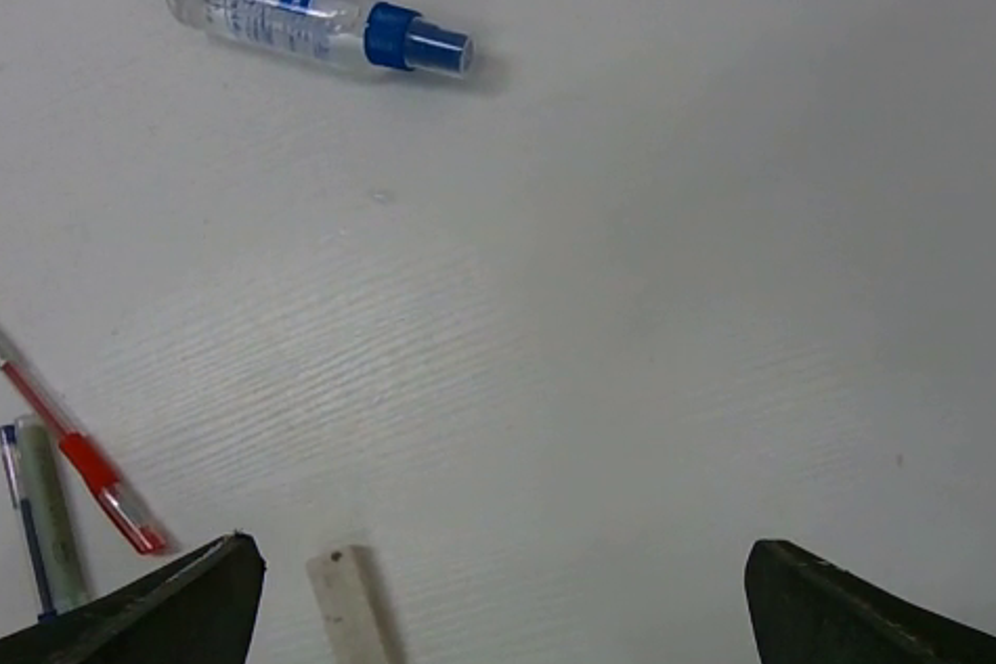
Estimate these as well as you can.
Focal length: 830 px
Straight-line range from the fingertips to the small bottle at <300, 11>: 259 mm.
